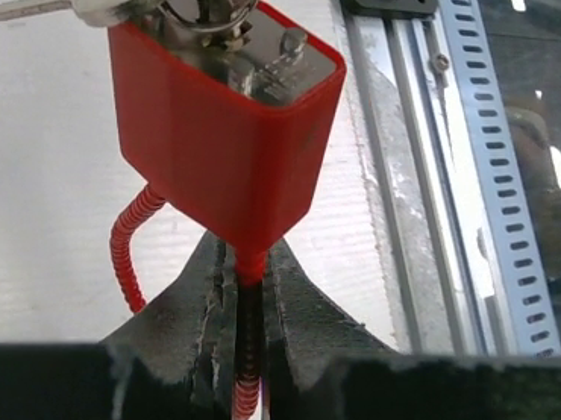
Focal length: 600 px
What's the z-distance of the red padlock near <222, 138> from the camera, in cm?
7.7
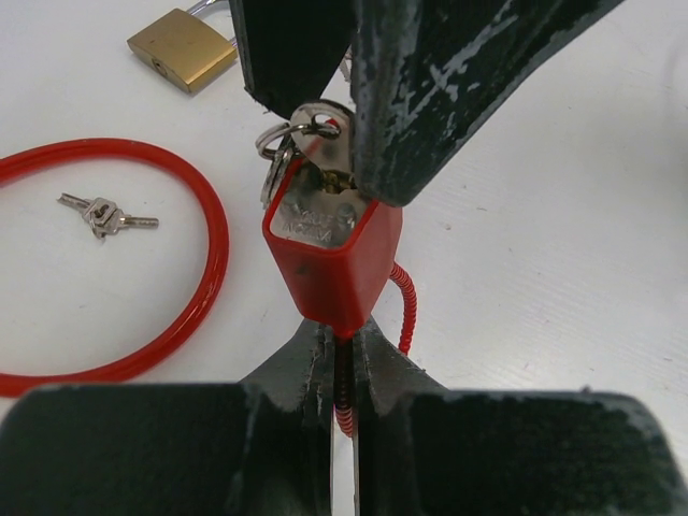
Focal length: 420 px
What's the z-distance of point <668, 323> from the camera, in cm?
27.1
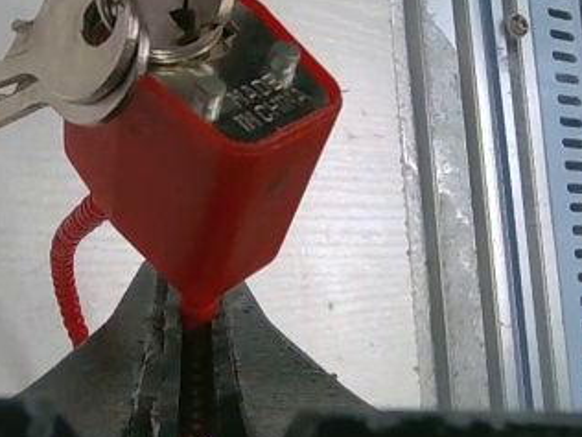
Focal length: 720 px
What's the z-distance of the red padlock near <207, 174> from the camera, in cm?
7.2
